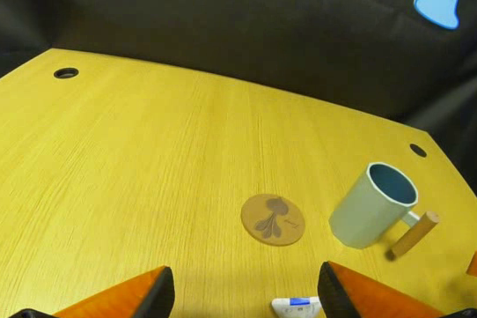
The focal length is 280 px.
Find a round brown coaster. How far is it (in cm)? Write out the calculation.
Position in the image: (273, 219)
Endpoints: (241, 211), (305, 229)
Span in the image = √((305 - 241)² + (229 - 211)²) = 66 px
Real span ≈ 8.0 cm
Depth = focal length × real span / span in the image = 280 × 8.0 / 66 = 33.9 cm
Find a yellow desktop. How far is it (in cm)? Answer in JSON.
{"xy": [82, 183], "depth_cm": 28.7}
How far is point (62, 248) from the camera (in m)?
0.22
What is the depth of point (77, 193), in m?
0.27
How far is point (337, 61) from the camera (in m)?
0.60
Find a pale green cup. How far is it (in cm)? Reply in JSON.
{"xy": [373, 204], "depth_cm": 27.6}
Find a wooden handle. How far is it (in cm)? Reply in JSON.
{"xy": [413, 235], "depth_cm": 26.8}
